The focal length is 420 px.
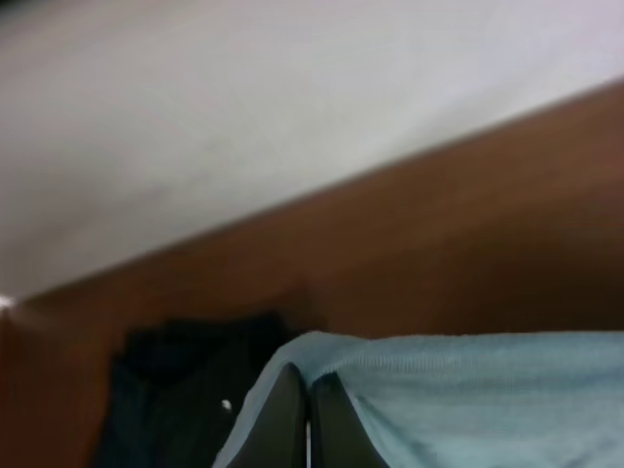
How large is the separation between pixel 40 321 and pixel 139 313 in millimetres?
202

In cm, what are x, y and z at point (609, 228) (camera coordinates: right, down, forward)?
(37.0, -0.7, 52.0)

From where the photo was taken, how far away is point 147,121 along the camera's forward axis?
0.499 meters

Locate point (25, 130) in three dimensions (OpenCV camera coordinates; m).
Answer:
(-0.324, -0.117, 0.474)

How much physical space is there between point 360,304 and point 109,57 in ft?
1.349

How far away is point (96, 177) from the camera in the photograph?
55.6 centimetres

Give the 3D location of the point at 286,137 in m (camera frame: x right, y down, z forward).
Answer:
(-0.034, -0.130, 0.570)

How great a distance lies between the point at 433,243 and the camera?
0.579 metres

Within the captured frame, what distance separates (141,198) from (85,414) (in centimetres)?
33.0

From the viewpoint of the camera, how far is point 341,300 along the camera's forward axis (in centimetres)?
58.2

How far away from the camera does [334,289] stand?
592 mm

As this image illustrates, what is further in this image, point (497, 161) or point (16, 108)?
point (497, 161)

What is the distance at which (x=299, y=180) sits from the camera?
65.0 centimetres

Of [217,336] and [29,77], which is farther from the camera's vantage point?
[217,336]

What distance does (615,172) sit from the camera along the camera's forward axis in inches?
21.55

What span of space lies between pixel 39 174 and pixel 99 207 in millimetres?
92

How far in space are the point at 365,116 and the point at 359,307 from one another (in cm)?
25.7

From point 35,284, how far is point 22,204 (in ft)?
0.751

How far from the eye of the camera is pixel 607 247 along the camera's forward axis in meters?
0.511

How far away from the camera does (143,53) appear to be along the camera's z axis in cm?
42.9

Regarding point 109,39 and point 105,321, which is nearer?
point 109,39

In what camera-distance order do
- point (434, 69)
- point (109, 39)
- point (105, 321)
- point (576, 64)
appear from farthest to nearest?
1. point (105, 321)
2. point (576, 64)
3. point (434, 69)
4. point (109, 39)

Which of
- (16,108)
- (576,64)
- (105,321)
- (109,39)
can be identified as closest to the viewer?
(109,39)
